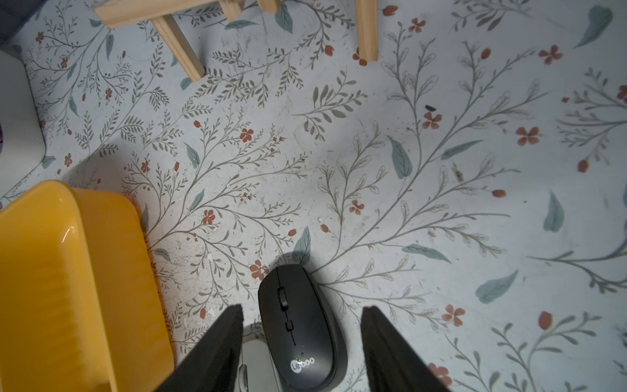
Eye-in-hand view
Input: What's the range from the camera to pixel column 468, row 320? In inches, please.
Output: 6.7
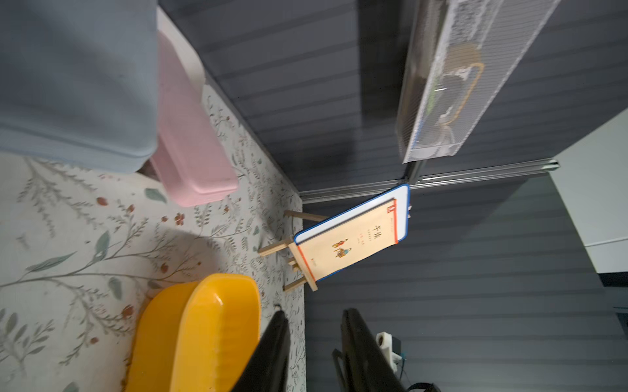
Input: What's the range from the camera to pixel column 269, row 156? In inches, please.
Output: 24.8
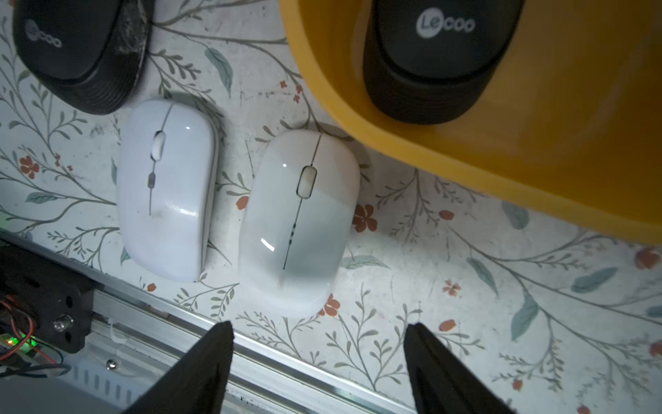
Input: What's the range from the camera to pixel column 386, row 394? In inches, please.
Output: 6.9
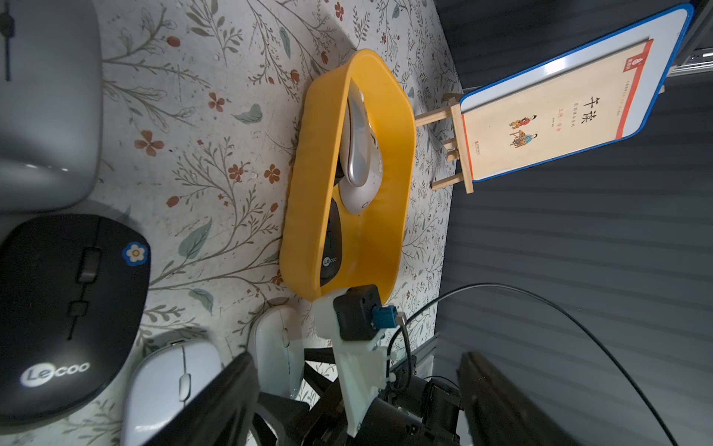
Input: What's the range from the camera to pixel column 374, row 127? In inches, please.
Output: 13.5
